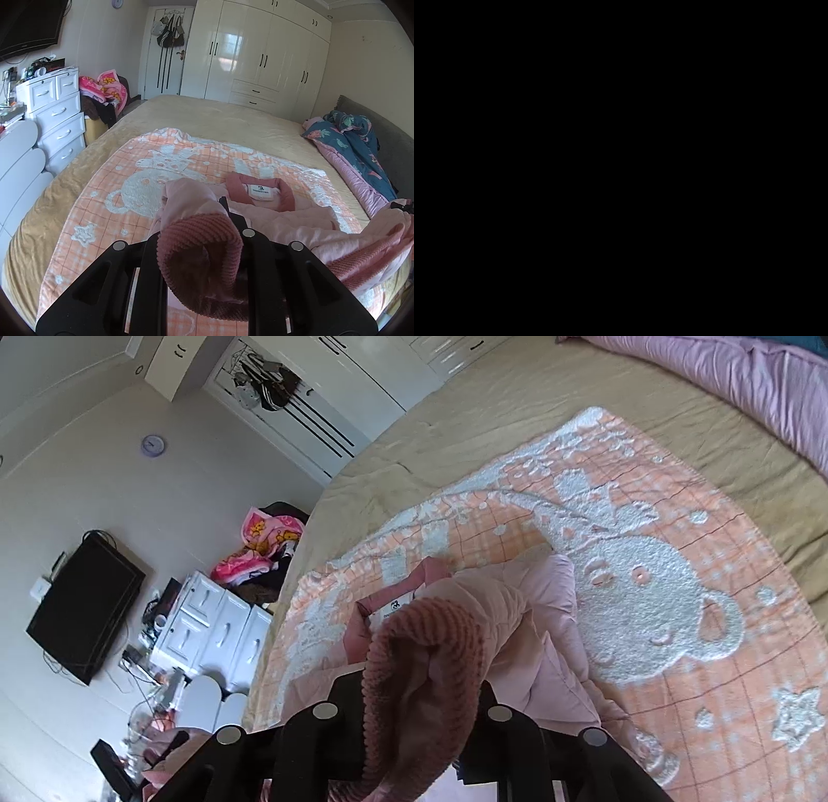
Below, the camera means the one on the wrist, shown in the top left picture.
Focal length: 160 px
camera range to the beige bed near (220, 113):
118.5 centimeters
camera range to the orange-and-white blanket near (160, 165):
52.1 centimeters
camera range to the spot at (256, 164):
64.5 centimeters
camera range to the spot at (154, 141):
62.6 centimeters
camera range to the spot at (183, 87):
232.0 centimeters
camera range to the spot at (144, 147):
58.6 centimeters
